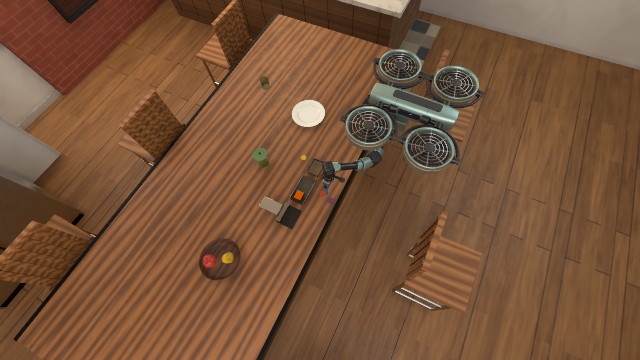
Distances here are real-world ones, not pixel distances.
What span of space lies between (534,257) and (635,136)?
184.5cm

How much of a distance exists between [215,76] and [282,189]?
2382 mm

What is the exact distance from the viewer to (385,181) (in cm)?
308.4

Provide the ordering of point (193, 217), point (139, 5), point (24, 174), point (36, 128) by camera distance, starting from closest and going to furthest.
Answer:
point (193, 217) → point (24, 174) → point (36, 128) → point (139, 5)

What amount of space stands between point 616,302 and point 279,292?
280.0 centimetres

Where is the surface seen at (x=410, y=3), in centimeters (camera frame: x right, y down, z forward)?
(98.7, -192.6, 333.1)

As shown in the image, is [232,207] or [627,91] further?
[627,91]

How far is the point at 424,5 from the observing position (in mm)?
4049

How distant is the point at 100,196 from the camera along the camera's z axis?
10.373ft

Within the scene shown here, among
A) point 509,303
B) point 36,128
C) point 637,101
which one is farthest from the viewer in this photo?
point 36,128

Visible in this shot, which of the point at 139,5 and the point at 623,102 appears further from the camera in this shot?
the point at 139,5

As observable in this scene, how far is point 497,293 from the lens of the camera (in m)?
2.595

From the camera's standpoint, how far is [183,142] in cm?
234.1

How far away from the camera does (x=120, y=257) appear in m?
1.982

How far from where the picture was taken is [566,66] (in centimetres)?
360.6

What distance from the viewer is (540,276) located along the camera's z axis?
263.6cm

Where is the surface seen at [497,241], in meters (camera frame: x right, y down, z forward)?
(1.616, 0.560, 2.779)

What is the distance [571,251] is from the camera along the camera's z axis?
2712mm

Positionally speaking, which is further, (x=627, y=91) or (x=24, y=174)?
(x=627, y=91)

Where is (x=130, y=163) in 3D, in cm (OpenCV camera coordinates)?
(-205.8, -17.9, 331.5)

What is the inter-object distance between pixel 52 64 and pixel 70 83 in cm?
28.7

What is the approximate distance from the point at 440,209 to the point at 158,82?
3608mm

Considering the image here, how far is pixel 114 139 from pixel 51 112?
38.99 inches
